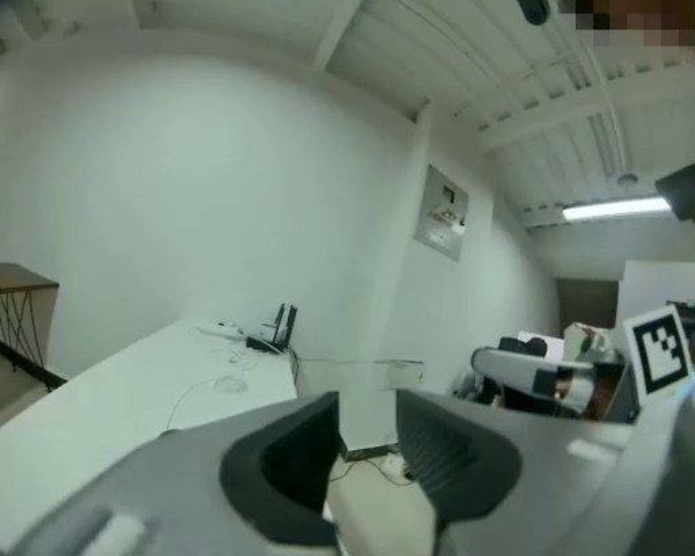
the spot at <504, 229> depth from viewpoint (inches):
79
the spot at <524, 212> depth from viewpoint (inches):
87
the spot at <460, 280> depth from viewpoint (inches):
54
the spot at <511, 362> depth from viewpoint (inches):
5
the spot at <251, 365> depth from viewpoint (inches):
27
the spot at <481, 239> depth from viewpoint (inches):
58
